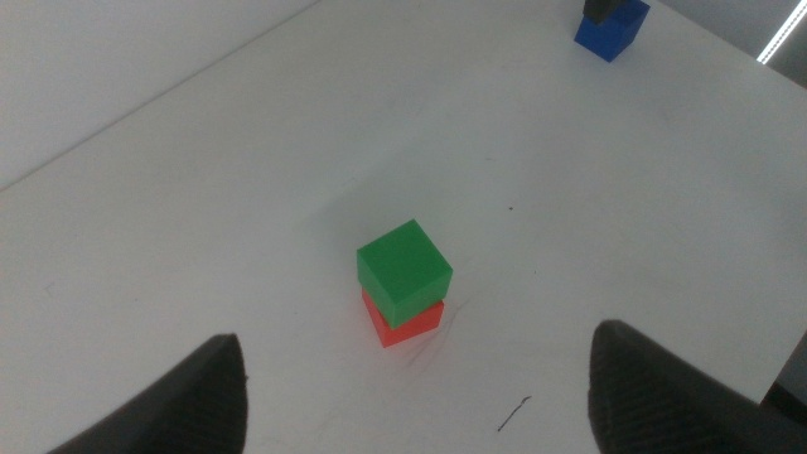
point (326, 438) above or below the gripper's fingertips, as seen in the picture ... below
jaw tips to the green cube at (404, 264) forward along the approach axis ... 10.7 inches
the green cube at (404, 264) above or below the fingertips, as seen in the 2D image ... above
